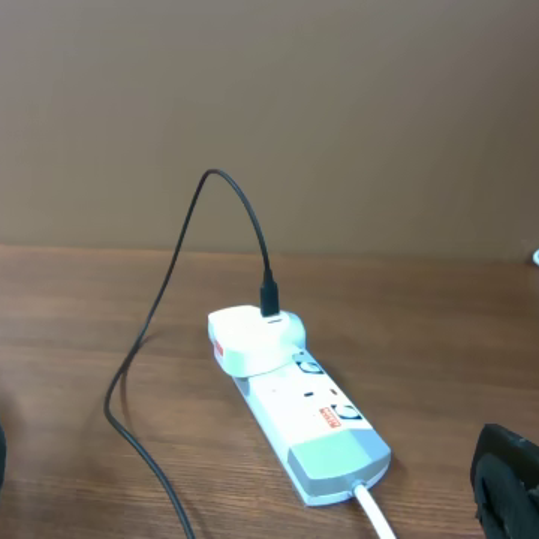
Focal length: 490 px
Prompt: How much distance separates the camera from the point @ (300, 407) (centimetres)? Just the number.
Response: 33.8

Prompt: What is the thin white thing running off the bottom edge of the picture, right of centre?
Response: It is the power strip's white cord.

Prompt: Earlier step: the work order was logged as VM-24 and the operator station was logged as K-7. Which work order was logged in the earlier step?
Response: The work order was logged as VM-24.

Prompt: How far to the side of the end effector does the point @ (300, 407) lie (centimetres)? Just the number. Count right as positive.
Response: +4.1

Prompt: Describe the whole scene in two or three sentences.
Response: A white and grey power strip lies on a brown wood-grain surface in front of a plain beige-brown wall. A white adapter is plugged into its far end, with a black cable rising out of it and looping down to the left. Dark gripper parts show at the edges of the view.

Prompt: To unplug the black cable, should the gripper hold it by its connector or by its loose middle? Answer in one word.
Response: Connector

